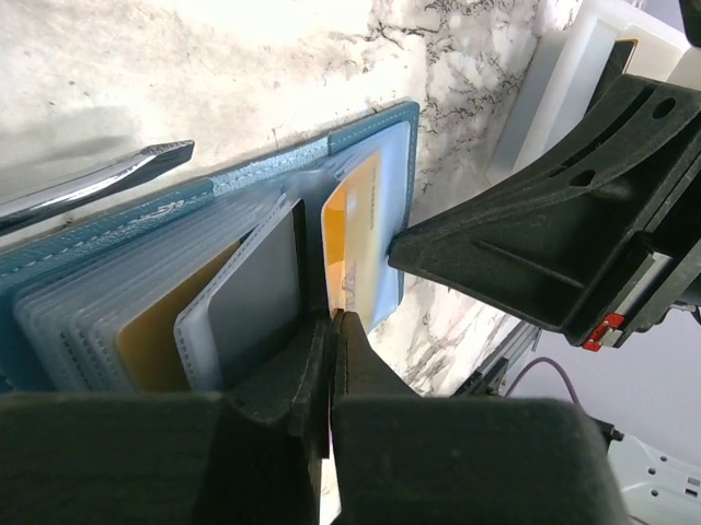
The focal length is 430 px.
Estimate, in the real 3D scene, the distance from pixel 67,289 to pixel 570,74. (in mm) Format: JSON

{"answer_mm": 258}

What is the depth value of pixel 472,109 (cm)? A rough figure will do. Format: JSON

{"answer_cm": 23}

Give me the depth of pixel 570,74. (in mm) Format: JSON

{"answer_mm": 236}

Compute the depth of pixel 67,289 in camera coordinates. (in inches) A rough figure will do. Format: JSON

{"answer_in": 3}

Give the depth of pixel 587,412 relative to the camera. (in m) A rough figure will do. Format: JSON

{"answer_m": 0.73}

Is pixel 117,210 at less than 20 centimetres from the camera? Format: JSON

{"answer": true}

